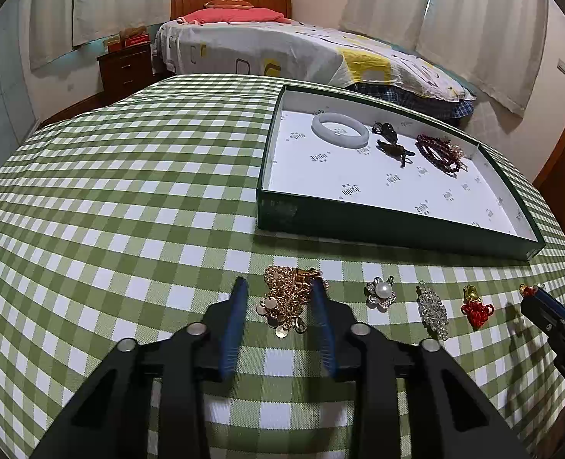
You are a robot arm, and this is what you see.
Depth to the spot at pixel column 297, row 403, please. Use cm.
That's 9.2 centimeters.

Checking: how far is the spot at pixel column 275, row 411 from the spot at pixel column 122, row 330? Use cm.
The distance is about 9.2 centimeters.

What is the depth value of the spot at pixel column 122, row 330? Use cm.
It's roughly 10.1 centimeters from the lens.

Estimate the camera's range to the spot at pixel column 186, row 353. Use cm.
It's 6.4 centimeters away.

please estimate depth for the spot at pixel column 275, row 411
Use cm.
8.9 centimeters.

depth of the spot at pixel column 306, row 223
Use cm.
14.6 centimeters from the camera.

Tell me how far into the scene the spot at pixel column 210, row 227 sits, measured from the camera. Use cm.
Estimated at 15.3 centimeters.

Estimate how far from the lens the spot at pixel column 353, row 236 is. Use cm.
About 15.4 centimeters from the camera.

